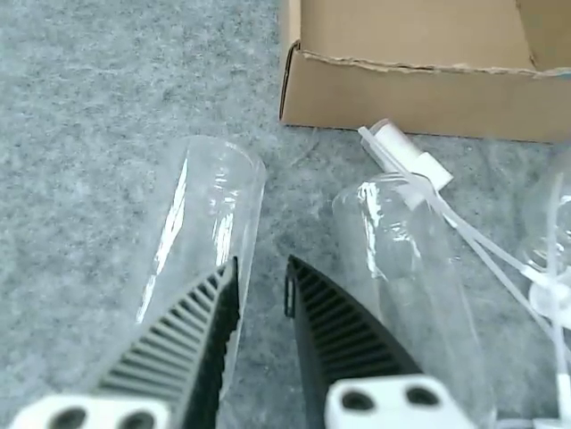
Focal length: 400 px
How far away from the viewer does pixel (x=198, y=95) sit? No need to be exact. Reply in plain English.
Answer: Maybe 223 mm.
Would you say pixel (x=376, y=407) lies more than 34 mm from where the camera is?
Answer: Yes.
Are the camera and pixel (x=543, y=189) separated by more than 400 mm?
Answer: No.
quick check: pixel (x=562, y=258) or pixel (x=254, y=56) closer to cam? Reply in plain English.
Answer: The closer one is pixel (x=562, y=258).
